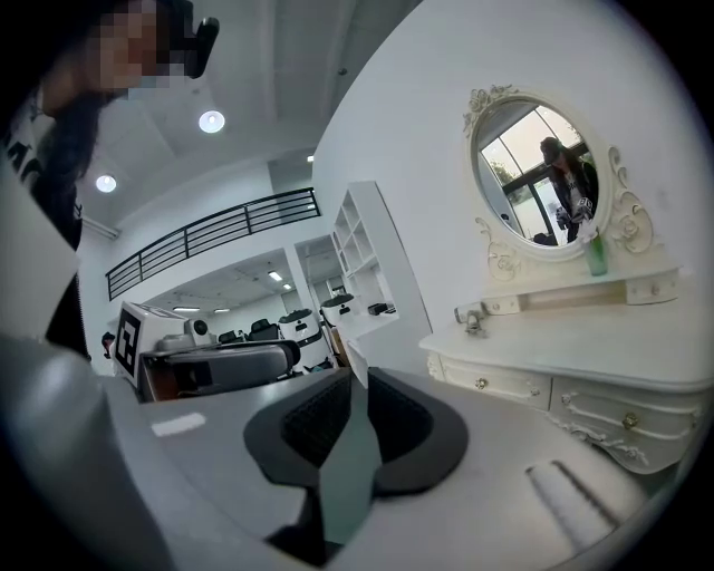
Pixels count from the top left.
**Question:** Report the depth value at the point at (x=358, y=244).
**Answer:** 4.8 feet.

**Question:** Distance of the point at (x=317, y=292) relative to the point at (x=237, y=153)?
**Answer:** 14.7 feet.

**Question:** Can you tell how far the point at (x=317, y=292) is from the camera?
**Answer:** 17.9 feet.

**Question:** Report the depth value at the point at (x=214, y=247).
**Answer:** 9.1 feet.

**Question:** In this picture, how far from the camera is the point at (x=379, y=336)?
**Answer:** 3.7 feet.

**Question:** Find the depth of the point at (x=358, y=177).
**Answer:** 5.0 feet.

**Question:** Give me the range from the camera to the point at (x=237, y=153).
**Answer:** 9.0 feet.

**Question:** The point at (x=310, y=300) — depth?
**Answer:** 10.0 feet.

